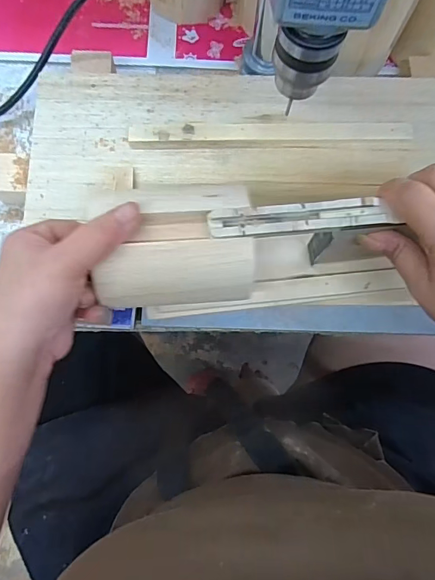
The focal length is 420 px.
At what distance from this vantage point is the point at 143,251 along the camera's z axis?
254 millimetres

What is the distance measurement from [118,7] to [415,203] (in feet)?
1.231

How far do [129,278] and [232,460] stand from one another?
0.546 ft

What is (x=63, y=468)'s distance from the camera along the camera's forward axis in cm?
41.2

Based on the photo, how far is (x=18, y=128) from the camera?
1.319 ft

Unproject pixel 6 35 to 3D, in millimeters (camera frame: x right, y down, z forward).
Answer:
(-213, -256, 427)

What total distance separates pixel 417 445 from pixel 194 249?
0.312m

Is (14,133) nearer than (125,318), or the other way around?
(125,318)

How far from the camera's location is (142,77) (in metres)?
0.383

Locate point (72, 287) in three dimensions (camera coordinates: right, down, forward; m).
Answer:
(-0.081, -0.002, 0.237)

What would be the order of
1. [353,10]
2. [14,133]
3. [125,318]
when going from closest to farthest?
[353,10], [125,318], [14,133]

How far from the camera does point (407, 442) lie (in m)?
0.410

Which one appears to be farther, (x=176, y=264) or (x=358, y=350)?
(x=358, y=350)

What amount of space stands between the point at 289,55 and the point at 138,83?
8.30 inches

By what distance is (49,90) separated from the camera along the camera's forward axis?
14.82 inches

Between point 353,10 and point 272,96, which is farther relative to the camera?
point 272,96

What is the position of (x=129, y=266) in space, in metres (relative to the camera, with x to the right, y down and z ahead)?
(-0.054, -0.014, 0.258)

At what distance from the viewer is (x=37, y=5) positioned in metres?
0.435

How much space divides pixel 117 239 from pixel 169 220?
35 millimetres

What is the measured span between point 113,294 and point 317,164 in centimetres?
21.0

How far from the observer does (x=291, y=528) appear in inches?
7.51

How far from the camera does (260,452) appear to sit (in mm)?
326

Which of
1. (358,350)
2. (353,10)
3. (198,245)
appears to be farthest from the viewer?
(358,350)
